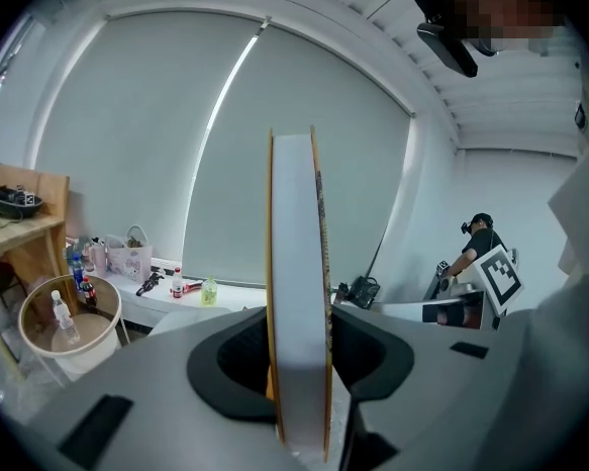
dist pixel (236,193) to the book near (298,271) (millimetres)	990
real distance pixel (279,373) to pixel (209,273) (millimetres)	1125
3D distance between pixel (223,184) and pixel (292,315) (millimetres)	1013
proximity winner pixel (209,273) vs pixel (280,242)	pixel (280,242)
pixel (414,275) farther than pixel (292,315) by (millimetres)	1275
